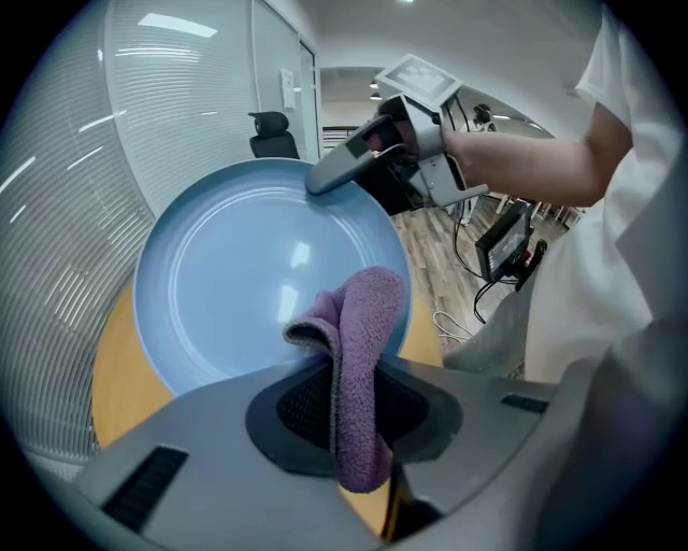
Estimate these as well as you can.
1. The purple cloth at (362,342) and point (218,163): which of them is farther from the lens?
point (218,163)
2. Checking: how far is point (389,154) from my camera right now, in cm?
about 12.6 centimetres
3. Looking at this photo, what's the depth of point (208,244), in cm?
about 12.8 centimetres
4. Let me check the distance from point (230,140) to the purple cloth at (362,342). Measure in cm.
about 136.1 centimetres
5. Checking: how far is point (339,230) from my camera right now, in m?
about 0.170 metres
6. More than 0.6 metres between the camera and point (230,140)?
yes
